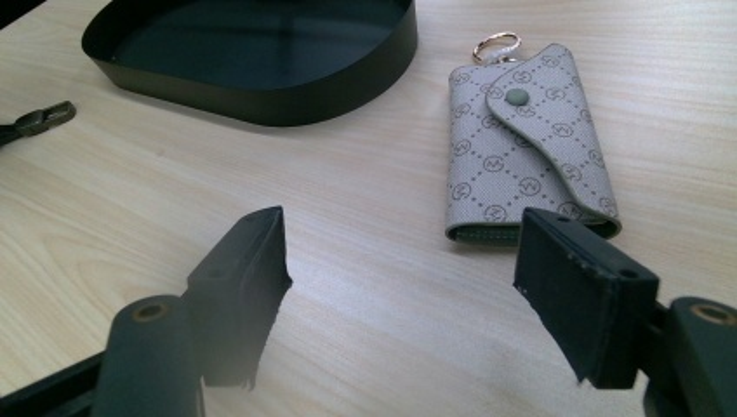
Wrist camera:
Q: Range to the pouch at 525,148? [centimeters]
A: 16.0
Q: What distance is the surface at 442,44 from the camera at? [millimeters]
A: 252
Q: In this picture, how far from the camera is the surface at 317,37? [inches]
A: 11.2
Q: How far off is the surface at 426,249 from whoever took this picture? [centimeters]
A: 16.9
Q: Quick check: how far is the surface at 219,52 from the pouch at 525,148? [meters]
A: 0.256
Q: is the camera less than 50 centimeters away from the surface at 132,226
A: Yes.
